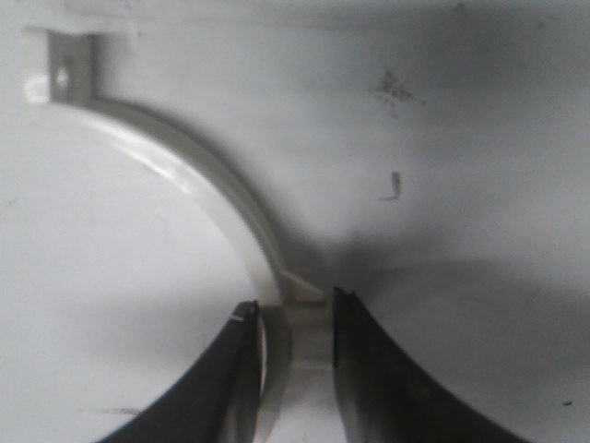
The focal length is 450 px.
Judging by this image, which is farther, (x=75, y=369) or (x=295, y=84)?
(x=75, y=369)

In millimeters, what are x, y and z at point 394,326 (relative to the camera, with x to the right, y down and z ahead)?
(31, 34, 136)

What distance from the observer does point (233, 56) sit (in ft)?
0.39

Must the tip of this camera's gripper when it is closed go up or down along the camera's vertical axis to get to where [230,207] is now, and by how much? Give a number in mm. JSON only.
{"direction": "up", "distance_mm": 33}

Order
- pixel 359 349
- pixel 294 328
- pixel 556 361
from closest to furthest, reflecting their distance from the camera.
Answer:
pixel 359 349 → pixel 294 328 → pixel 556 361

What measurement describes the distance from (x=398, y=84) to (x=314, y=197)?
0.04 m

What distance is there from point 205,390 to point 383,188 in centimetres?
7.4

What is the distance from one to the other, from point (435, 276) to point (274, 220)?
0.05 m

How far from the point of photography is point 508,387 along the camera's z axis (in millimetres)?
140

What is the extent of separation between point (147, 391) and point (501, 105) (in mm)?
134

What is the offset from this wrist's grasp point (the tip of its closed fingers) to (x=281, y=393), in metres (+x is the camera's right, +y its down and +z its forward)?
(-0.006, 0.017, 0.007)

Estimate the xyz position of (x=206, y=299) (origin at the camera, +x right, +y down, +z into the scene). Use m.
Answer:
(-0.026, 0.027, 0.137)

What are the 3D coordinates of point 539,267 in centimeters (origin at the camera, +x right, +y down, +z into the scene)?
(7.1, 1.6, 13.0)

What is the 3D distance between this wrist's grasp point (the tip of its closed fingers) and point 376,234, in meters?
0.04

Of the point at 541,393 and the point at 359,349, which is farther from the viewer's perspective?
the point at 541,393

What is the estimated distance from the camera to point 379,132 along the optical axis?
0.12m

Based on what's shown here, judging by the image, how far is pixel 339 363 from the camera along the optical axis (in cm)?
10.2

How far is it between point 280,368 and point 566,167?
9.3cm

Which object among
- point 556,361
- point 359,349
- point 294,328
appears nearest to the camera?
point 359,349

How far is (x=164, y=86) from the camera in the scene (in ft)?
0.40

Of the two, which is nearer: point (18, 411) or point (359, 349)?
point (359, 349)

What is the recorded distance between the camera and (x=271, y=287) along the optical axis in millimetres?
108

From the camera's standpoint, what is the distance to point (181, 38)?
0.390 feet

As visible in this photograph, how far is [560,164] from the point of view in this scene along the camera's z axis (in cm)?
12.3

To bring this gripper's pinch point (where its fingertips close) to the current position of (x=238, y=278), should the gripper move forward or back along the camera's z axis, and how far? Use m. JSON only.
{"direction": "forward", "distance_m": 0.018}

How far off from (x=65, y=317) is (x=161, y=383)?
0.117ft

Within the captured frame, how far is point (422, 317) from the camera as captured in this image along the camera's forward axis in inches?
5.33
